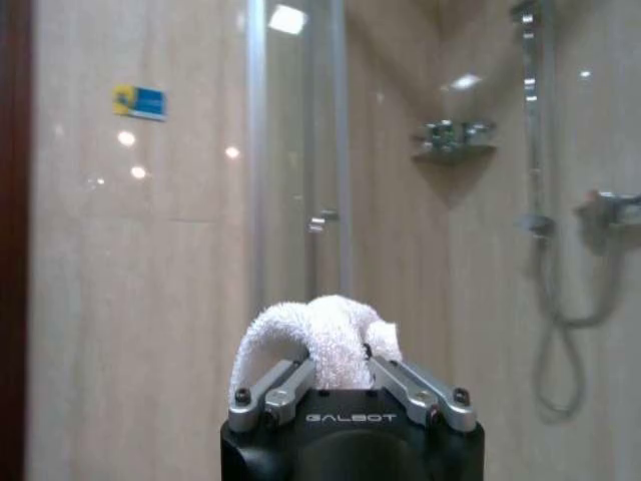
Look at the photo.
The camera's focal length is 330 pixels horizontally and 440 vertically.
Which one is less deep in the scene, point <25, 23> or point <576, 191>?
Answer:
point <25, 23>
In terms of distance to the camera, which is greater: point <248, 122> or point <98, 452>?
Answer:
point <248, 122>
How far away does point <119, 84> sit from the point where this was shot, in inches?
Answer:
33 in
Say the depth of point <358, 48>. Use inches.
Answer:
47 in
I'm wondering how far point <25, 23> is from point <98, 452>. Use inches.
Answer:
30 in
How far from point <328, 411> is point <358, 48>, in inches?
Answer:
48 in
